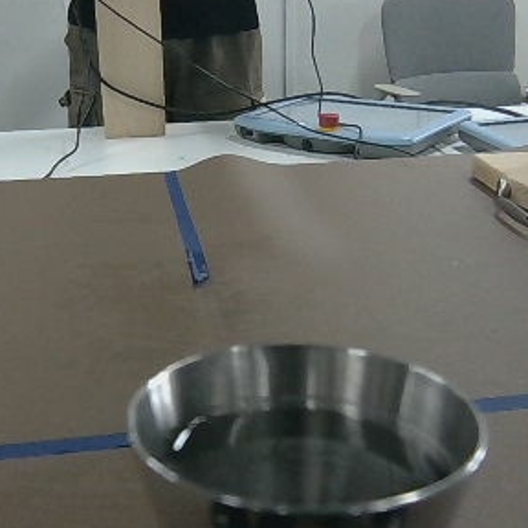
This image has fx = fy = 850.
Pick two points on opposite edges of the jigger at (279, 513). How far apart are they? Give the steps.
True size: about 6.1 cm
Edge pixels: (158, 513), (451, 513)
Size in the image = 451 - 158 = 293 px
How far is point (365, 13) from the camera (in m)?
2.612
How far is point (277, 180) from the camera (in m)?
0.681
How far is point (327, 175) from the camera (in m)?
0.697
